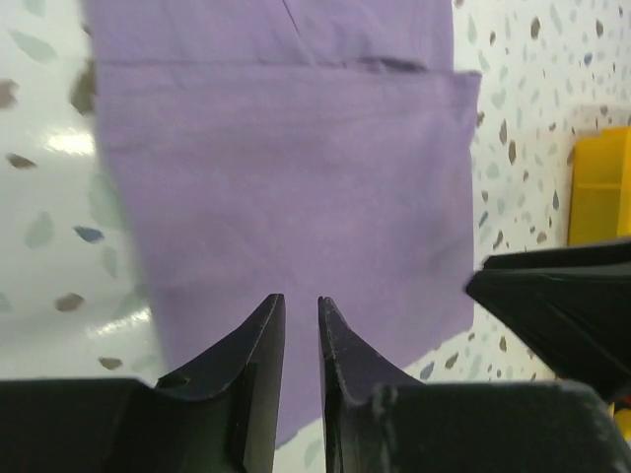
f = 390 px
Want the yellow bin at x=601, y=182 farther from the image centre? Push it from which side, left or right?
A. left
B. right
A. left
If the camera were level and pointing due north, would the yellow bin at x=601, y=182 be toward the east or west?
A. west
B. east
B. east
